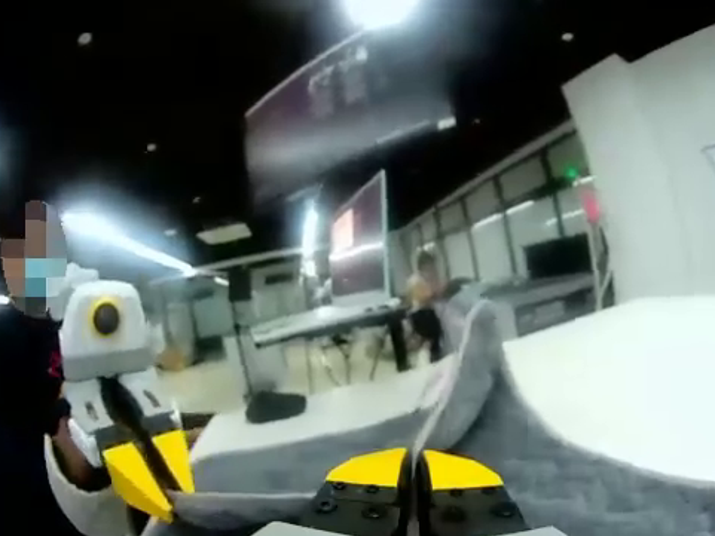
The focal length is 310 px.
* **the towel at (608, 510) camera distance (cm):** 9.4
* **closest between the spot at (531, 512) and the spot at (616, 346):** spot at (531, 512)
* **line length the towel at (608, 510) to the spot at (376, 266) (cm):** 52.0
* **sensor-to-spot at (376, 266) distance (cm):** 58.5
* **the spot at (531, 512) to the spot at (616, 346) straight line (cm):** 40.7
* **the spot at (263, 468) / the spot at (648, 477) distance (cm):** 33.3
